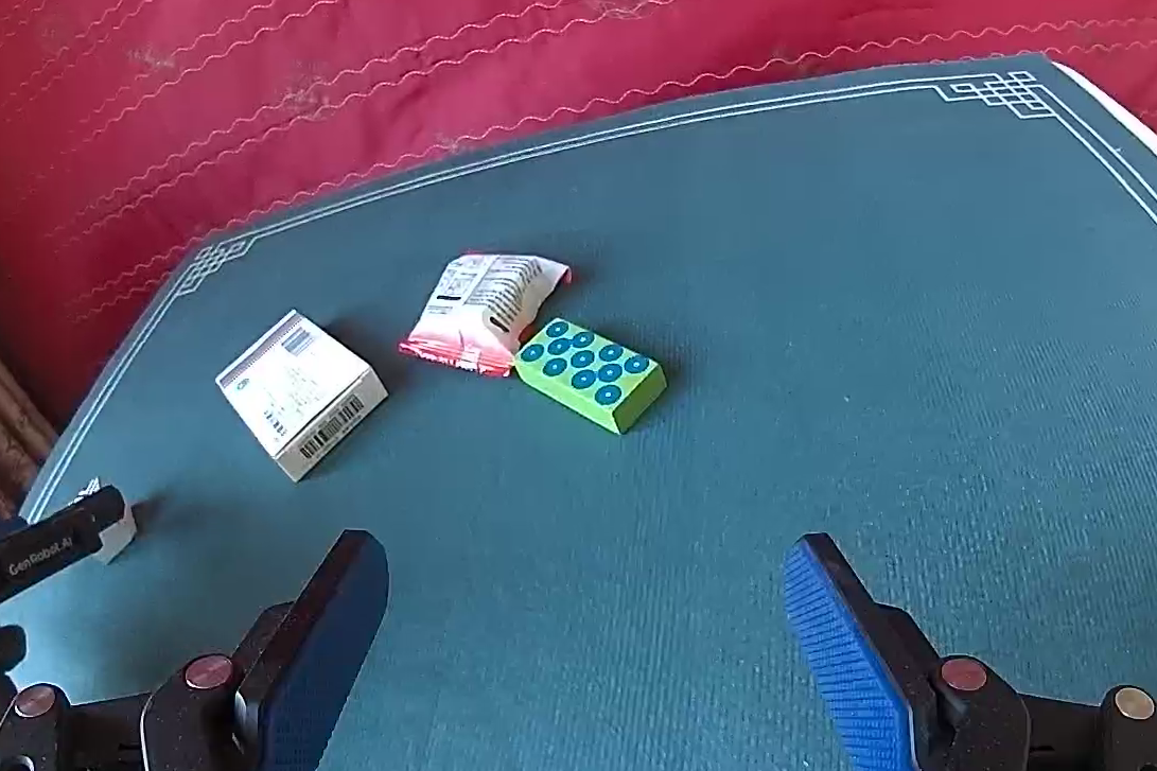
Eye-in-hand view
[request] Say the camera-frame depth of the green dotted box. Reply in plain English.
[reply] Around 10 inches.
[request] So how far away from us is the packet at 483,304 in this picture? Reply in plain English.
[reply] About 11 inches.
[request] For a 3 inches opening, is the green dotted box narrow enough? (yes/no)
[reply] yes
